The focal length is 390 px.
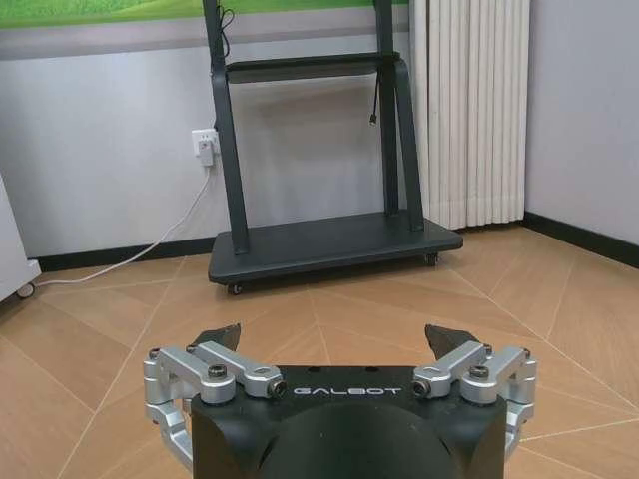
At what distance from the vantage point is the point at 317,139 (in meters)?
1.37

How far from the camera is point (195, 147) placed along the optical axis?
132.4 centimetres

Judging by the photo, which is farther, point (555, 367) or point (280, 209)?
point (280, 209)

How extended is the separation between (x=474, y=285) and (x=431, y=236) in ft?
0.63

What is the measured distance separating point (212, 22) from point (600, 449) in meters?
1.26

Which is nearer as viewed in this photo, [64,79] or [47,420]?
[47,420]

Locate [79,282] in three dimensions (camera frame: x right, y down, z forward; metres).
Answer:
(-0.754, 0.132, 1.238)

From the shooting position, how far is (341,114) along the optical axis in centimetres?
135.9

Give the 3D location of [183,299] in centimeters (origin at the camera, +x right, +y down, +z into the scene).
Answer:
(-35.5, 15.7, 104.9)

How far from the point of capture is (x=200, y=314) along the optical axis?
0.95 m

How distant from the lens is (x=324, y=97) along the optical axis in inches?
52.60

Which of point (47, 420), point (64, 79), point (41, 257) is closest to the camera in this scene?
point (47, 420)

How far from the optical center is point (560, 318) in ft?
2.60

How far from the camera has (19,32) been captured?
117.0cm

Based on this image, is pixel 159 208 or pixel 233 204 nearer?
pixel 233 204

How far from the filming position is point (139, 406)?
612mm

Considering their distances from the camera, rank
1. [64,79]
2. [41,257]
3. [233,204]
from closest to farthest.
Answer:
[233,204]
[64,79]
[41,257]

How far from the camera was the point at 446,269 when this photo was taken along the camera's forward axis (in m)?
1.09

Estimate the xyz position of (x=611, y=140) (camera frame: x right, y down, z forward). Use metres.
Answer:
(0.788, -0.271, 1.031)

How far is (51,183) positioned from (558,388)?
59.11 inches

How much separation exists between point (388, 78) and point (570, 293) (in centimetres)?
80.9

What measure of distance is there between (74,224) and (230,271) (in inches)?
28.80

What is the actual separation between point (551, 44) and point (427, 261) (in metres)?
0.77
